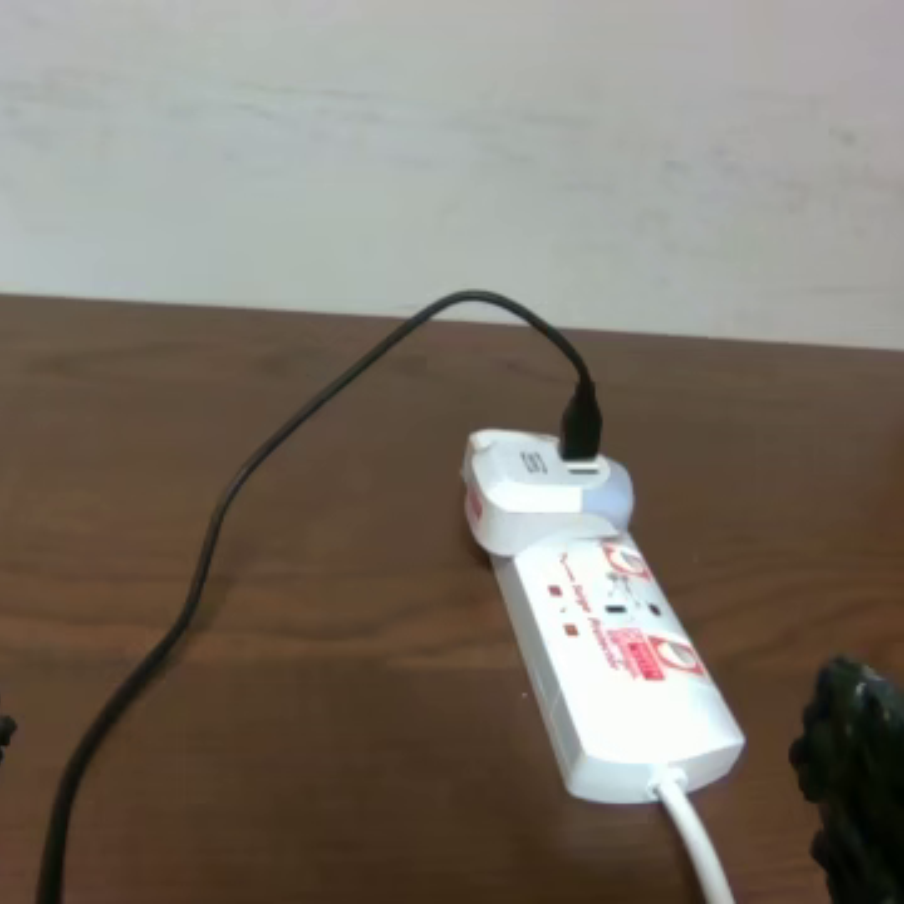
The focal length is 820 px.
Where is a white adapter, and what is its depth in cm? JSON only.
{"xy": [641, 724], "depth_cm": 27.7}
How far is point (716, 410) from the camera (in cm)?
54.1
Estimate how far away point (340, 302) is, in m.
0.62
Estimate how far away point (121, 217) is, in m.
0.57
